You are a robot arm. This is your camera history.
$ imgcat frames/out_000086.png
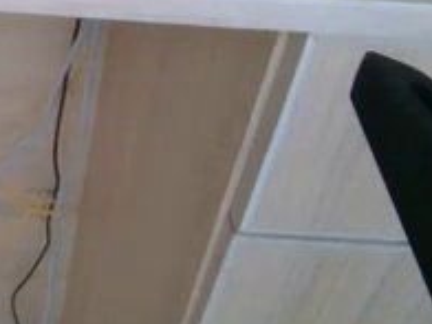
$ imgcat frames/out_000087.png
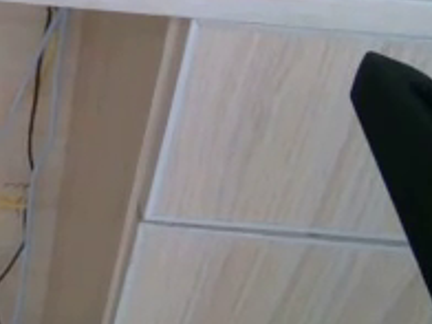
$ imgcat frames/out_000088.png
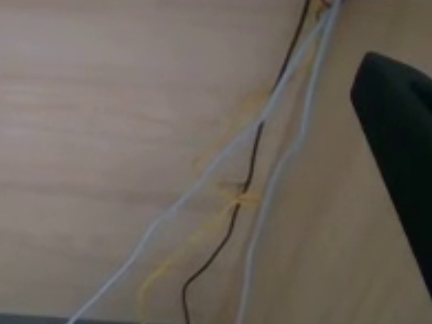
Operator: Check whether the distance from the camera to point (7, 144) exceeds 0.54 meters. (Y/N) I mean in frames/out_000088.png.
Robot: Y.
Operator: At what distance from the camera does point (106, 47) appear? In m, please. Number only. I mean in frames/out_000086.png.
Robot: 0.808
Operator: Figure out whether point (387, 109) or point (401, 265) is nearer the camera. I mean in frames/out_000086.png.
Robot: point (387, 109)
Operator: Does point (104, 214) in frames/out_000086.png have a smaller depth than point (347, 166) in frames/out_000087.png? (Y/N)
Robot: N.
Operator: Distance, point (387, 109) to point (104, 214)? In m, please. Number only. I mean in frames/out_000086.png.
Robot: 0.684
